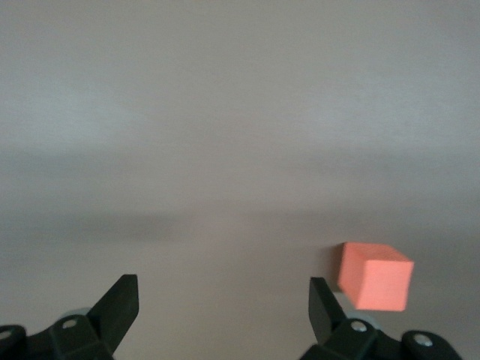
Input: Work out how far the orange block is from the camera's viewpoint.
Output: 13.2 inches
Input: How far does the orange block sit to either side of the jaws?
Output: 6.5 inches to the right
